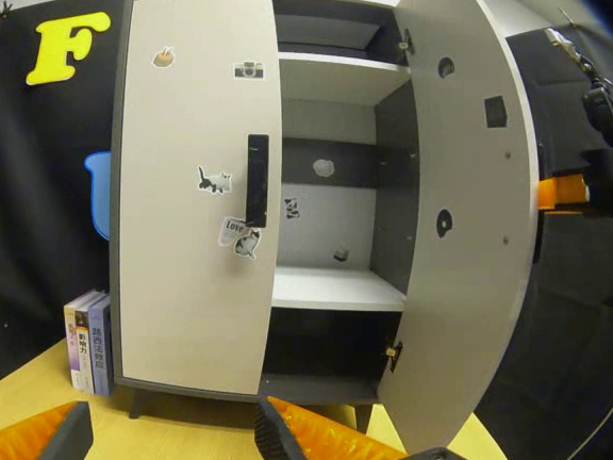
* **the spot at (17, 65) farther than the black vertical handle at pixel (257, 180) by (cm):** 22.3
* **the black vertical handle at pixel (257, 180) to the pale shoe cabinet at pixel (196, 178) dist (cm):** 9.9
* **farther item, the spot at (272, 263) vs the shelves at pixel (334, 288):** shelves at pixel (334, 288)
